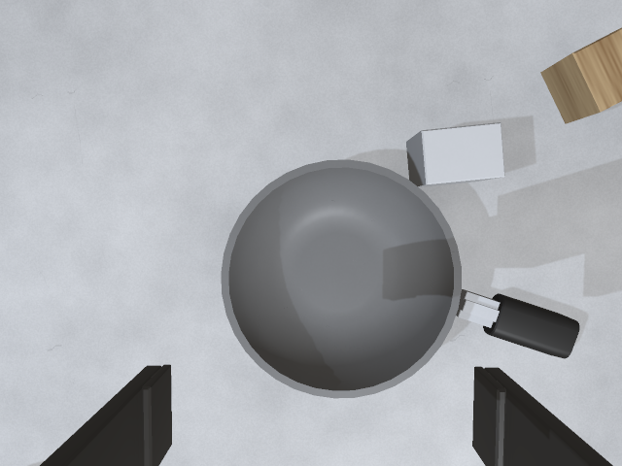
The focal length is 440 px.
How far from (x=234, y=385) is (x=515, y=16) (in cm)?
20.5

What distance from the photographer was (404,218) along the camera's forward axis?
18.3 centimetres

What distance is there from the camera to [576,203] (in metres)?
0.194

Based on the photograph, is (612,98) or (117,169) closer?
(612,98)

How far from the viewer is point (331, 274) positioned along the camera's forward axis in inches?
7.59

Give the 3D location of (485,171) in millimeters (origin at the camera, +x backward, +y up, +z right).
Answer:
(-165, 23, 65)

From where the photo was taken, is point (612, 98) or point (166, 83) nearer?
point (612, 98)

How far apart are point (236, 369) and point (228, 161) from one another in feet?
0.308

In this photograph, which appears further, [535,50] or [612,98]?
[535,50]

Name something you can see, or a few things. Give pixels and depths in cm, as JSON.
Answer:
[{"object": "block", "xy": [456, 154], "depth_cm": 16.4}, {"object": "cube", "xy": [587, 79], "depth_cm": 16.7}, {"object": "bowl", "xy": [341, 279], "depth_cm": 19.3}, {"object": "plug", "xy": [521, 322], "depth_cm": 18.4}]

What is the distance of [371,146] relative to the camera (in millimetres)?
194

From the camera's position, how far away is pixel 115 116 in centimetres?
19.4

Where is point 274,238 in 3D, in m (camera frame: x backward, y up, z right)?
(-0.189, -0.002, -0.016)

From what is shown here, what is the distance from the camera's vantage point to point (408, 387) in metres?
0.199

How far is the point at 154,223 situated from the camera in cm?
19.6

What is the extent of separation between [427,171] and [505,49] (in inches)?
2.93

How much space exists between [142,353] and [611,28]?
25.1 centimetres

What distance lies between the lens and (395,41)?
19.1cm
